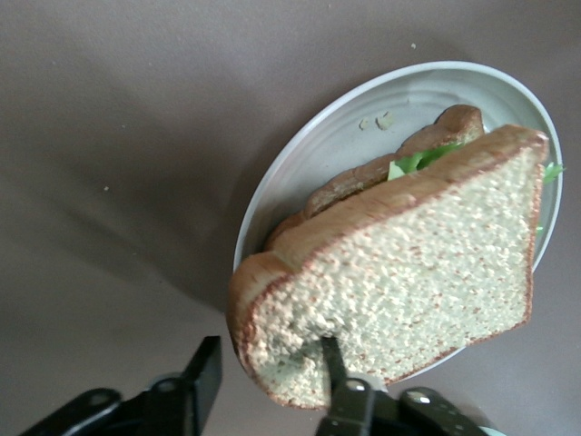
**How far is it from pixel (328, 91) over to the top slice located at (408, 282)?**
9.6 centimeters

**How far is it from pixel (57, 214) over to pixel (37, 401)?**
11.5 centimeters

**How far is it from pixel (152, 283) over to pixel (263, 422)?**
14.7 centimeters

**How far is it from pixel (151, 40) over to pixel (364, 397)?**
15.2 centimeters

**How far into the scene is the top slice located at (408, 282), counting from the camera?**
15.0 centimeters

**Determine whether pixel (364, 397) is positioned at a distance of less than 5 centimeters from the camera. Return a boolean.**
False

